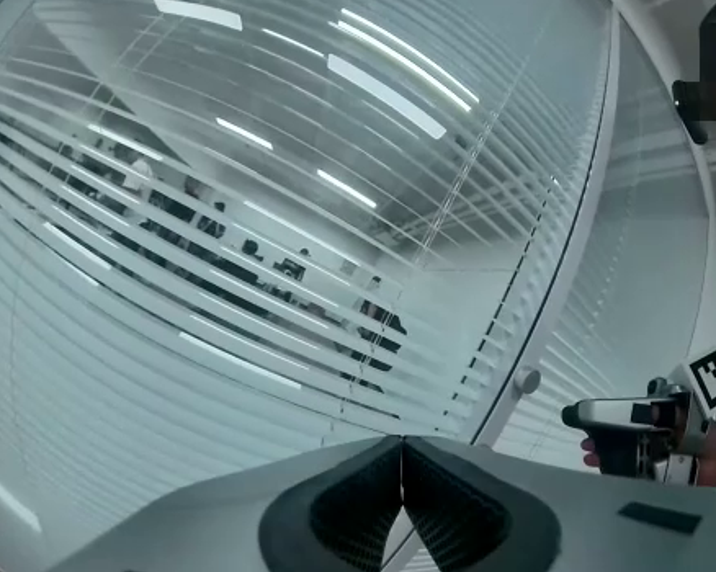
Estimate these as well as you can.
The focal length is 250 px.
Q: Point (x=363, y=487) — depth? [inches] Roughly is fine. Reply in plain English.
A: It's 3 inches away.
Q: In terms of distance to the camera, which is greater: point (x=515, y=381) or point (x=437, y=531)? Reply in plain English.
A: It would be point (x=515, y=381).
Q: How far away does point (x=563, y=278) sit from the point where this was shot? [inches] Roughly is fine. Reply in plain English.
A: 9 inches, roughly.
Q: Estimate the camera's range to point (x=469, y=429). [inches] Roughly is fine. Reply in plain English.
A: It's roughly 8 inches from the lens.
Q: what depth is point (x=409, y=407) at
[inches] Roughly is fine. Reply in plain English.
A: Roughly 8 inches.
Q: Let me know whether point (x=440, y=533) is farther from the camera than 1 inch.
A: Yes
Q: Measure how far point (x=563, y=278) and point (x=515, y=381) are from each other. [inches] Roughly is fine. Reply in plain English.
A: Just about 5 inches.
